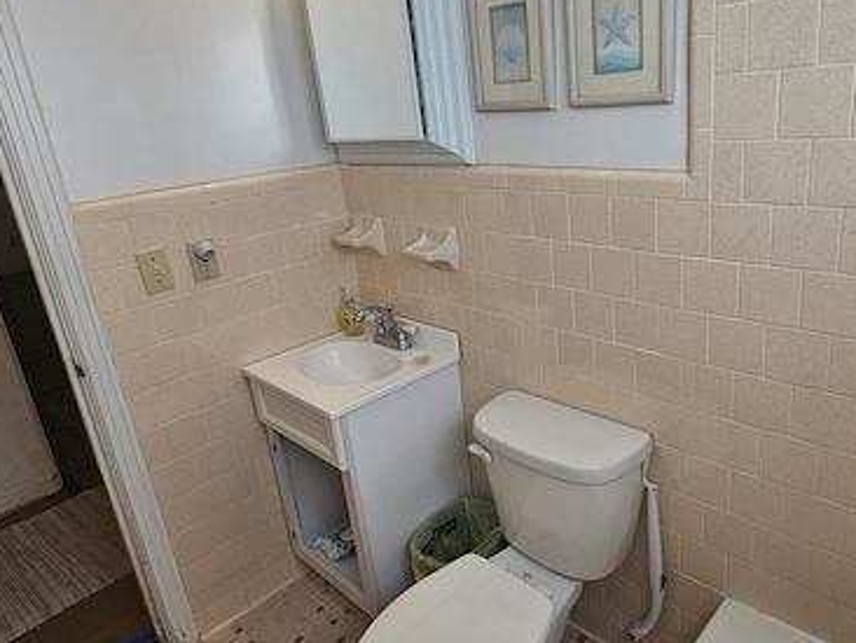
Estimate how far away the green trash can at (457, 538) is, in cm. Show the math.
Edge pixels: (407, 549), (499, 520)
Actual size ≈ 27.9 cm
Apparent size = √((499 − 407)² + (549 − 520)²) = 96 px
Focal length ≈ 620 px
Distance from the camera = focal length × actual size / apparent size = 620 × 27.9 / 96 = 180.2 cm
